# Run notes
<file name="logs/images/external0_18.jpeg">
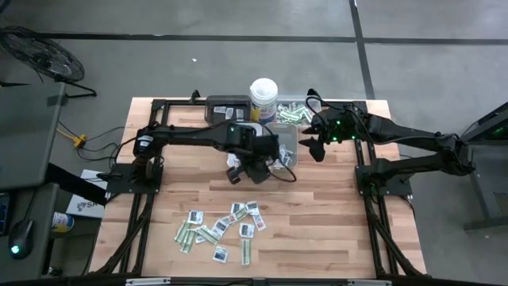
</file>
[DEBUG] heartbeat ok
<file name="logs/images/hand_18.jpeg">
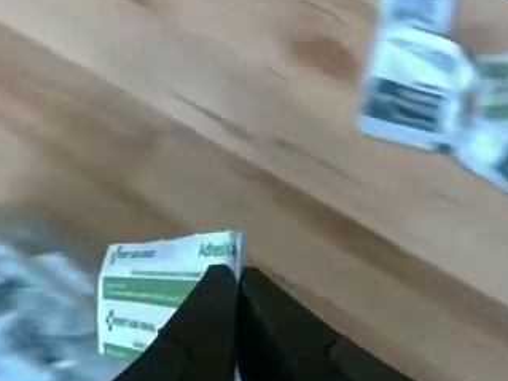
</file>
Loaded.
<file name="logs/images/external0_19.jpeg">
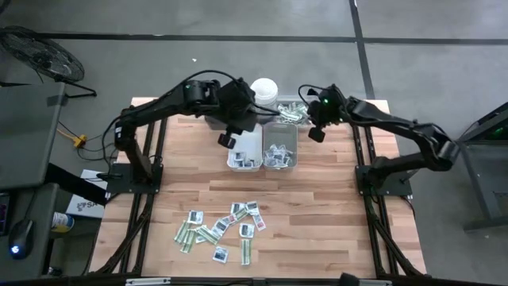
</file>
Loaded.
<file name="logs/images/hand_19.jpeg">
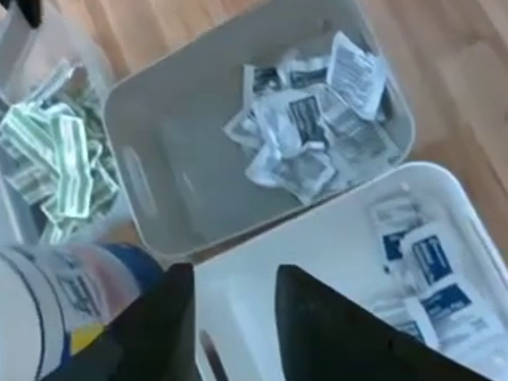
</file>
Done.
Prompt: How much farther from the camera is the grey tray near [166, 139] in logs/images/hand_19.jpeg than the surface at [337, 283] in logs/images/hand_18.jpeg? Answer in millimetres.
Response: 171

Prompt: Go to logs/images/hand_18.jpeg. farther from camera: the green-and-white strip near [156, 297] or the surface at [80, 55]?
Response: surface at [80, 55]

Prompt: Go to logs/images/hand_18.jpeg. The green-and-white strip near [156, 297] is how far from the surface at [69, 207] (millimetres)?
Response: 173

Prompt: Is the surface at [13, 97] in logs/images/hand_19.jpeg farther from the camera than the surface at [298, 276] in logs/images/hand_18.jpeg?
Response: Yep.

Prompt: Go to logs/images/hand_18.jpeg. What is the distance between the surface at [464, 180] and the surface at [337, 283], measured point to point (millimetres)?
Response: 79

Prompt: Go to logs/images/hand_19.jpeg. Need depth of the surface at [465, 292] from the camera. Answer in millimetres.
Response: 360

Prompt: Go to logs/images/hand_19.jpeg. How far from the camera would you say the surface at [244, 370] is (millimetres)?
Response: 385

